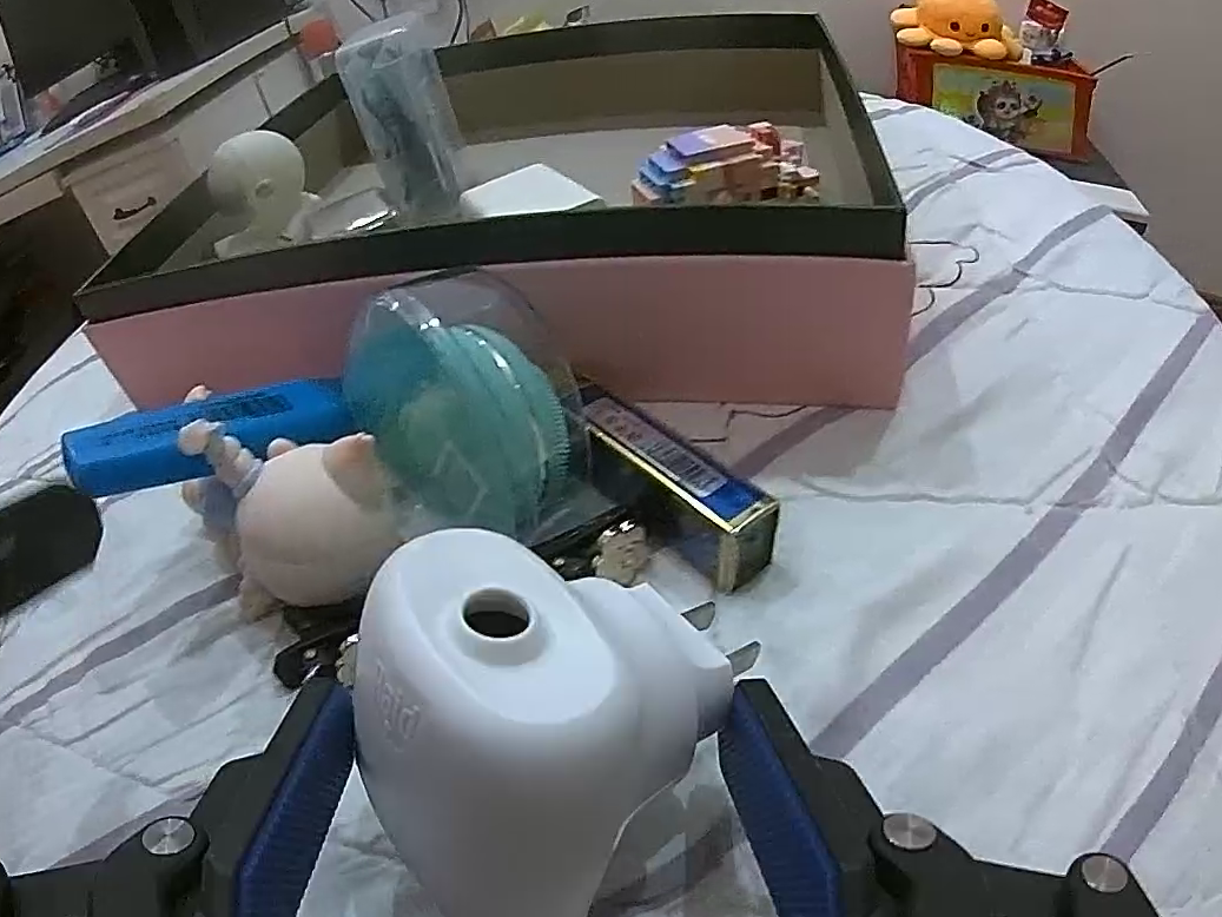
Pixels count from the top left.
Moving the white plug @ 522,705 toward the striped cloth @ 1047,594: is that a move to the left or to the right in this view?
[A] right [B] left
[A] right
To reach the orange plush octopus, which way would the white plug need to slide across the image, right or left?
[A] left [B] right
[B] right
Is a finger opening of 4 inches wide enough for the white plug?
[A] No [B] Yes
[B] Yes
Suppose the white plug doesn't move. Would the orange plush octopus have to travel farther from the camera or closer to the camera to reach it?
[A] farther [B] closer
[B] closer
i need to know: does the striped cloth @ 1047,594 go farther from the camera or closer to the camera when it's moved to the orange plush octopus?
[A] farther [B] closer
[A] farther
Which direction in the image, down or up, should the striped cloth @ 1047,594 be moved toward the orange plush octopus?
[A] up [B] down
[A] up
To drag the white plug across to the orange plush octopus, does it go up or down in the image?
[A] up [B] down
[A] up
